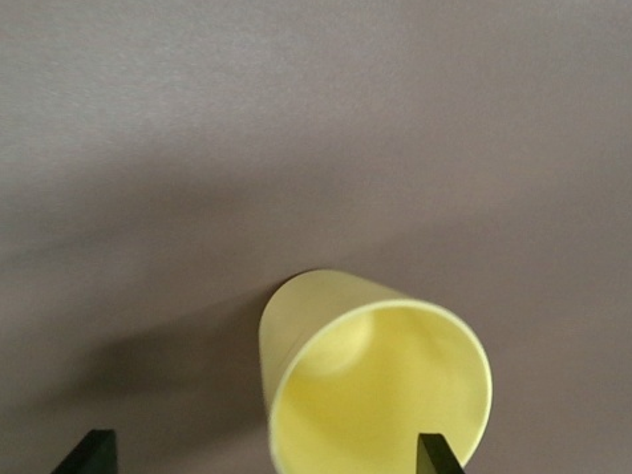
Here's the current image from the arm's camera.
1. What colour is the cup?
Pale yellow
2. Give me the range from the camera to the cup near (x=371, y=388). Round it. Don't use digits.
Twenty-three centimetres.
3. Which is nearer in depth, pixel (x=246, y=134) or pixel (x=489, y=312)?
Pixel (x=246, y=134).
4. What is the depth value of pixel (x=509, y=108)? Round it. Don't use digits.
Twenty-five centimetres.
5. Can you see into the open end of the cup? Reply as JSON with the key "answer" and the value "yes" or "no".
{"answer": "yes"}
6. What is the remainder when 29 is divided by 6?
The remainder is 5.
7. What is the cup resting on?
A plain greyish-brown surface
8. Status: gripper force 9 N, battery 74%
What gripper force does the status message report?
The reported gripper force is 9 N.
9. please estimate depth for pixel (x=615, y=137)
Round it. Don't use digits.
Twenty-seven centimetres.
